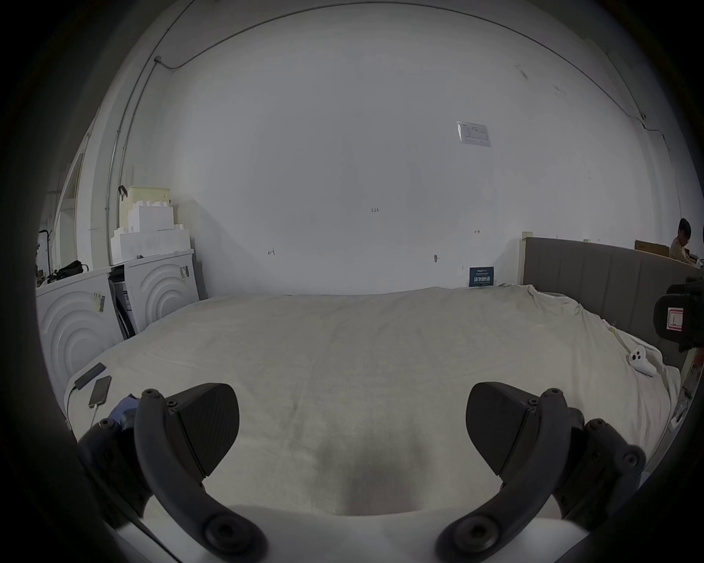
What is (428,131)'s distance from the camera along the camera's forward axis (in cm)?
96.3

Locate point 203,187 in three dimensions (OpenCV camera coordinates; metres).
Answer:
(-1.090, -0.689, 1.157)

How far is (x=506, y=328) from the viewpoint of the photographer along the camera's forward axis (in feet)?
1.82

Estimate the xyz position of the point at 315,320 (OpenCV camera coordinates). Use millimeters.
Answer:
(-142, 144, 764)

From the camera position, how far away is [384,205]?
1092mm

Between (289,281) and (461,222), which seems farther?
(289,281)

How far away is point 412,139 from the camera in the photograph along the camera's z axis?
3.240ft

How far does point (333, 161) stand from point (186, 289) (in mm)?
1223

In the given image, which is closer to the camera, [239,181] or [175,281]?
[175,281]

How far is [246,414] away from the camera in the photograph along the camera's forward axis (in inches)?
12.47

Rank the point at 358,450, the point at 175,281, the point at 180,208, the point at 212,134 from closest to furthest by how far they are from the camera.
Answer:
the point at 358,450 → the point at 175,281 → the point at 212,134 → the point at 180,208

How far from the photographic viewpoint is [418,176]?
103.7 centimetres

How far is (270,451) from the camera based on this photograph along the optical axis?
24.1 centimetres

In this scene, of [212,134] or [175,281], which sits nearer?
[175,281]

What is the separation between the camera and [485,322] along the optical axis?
621 mm

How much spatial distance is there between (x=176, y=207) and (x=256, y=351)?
1542 millimetres

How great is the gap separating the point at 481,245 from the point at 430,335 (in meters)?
0.81

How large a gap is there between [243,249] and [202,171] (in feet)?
2.43

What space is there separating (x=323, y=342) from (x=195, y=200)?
146.7 centimetres

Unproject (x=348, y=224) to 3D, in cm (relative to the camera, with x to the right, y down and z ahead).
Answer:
(-2.7, -32.3, 113.4)

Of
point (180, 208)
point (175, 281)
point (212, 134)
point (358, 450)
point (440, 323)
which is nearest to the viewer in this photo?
point (358, 450)

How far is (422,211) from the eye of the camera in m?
1.08

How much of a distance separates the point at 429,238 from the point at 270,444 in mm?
1142
